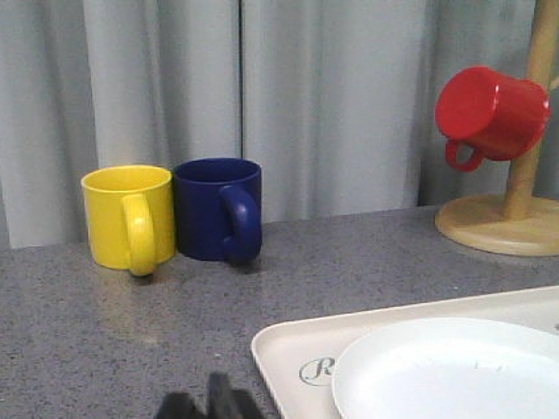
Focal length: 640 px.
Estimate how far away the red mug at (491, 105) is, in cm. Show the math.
Actual span ~ 8.7 cm
Edge pixels: (481, 66), (505, 159)
Apparent span = sqrt((505 - 481)**2 + (159 - 66)**2) = 96 px
Depth = focal length * actual span / apparent span = 640 * 8.7 / 96 = 58.0 cm
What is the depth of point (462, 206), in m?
0.71
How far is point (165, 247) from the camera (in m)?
0.64
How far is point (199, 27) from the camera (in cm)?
63.2
